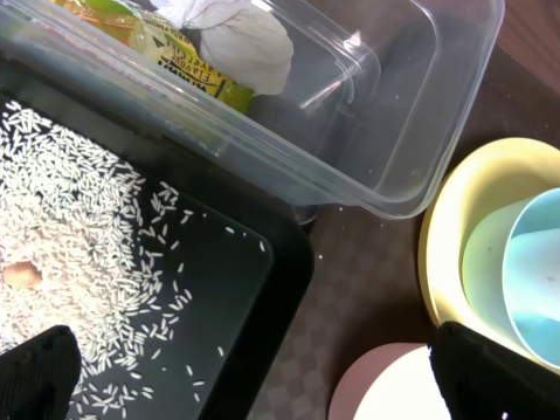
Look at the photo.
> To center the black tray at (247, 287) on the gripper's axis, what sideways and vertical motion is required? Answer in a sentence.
Go 0.1 inches to the left and 3.0 inches down.
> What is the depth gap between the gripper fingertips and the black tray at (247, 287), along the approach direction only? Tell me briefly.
Looks like 4.8 inches.
